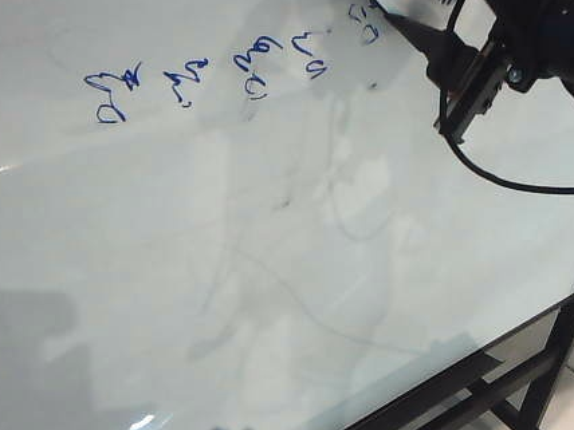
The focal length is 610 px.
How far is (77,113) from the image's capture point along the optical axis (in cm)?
36.9

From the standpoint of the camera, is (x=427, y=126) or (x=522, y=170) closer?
(x=427, y=126)

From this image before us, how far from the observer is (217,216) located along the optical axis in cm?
47.0

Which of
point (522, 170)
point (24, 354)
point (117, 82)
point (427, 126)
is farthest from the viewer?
point (522, 170)

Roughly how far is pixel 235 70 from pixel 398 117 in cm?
17.9

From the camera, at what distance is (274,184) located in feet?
1.601

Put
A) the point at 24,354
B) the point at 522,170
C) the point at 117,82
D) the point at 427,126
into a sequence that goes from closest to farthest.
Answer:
the point at 117,82, the point at 24,354, the point at 427,126, the point at 522,170

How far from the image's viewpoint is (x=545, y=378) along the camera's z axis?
3.843 feet

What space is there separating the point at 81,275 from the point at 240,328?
0.172 m

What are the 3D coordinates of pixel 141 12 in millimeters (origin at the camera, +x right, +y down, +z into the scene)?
(-86, -120, 362)

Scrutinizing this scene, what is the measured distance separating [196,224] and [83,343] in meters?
0.120

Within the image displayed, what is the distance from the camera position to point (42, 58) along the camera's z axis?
1.124 ft

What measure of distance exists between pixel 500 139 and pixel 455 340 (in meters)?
0.305

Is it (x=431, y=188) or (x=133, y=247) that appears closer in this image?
(x=133, y=247)

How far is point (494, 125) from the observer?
62.5 cm

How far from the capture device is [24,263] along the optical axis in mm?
396

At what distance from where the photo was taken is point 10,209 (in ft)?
1.225

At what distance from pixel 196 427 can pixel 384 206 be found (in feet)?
0.905

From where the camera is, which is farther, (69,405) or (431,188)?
(431,188)

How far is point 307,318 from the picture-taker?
0.601 meters

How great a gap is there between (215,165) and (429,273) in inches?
13.66

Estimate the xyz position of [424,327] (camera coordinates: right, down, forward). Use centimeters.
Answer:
(16.9, 13.9, 74.9)

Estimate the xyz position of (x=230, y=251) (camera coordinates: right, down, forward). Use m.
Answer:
(-0.046, 0.030, 0.495)
